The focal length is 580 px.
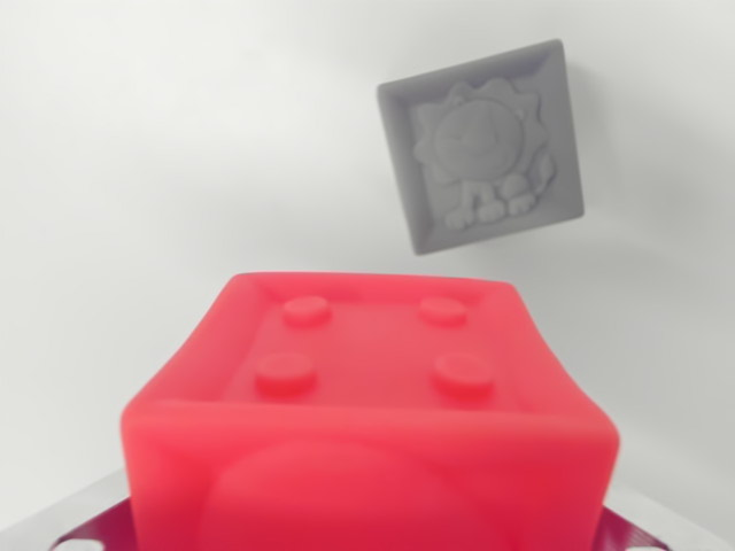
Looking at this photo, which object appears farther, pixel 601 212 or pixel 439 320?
pixel 601 212

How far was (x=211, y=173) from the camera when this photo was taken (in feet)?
0.754

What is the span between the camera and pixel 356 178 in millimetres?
230

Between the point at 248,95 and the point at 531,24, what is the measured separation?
4.24 inches

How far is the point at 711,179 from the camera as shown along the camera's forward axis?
9.04 inches

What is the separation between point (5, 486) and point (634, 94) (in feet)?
1.056

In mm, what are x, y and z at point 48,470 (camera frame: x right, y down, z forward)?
(-151, 89, 270)

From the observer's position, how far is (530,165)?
17.8cm

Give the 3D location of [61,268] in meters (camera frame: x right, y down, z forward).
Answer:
(-0.130, -0.004, 0.242)

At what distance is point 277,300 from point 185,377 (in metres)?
0.025

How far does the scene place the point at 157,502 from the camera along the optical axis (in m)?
0.059

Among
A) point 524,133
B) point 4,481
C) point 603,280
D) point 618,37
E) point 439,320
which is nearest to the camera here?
point 439,320

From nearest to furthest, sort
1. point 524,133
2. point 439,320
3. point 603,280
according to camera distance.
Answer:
point 439,320 → point 524,133 → point 603,280

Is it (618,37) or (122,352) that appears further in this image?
(122,352)

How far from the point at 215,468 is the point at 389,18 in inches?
7.63

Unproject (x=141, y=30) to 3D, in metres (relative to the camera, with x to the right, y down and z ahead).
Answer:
(-0.086, -0.091, 0.215)

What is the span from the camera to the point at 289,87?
220 millimetres

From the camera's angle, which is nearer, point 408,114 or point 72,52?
point 408,114

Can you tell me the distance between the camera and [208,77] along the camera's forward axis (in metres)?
0.220

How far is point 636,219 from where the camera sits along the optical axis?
0.234 meters

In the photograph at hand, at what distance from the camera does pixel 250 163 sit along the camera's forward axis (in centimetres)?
22.9

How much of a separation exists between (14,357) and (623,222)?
263 millimetres

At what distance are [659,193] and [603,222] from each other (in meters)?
0.024
